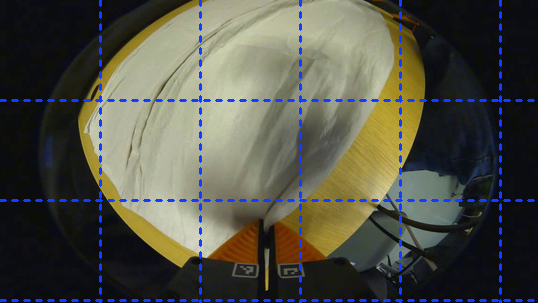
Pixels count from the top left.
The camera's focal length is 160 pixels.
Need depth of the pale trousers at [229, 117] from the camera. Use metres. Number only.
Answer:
0.124
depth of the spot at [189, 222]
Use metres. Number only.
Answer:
0.134
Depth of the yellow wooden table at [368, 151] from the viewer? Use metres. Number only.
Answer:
0.118
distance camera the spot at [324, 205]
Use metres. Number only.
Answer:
0.122
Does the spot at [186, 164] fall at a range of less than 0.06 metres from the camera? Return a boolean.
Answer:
False
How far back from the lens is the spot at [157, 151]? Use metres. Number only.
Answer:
0.132
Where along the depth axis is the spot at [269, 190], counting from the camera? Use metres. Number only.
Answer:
0.126
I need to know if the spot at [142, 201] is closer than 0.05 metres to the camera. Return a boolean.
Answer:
False
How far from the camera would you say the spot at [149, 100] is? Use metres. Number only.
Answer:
0.129
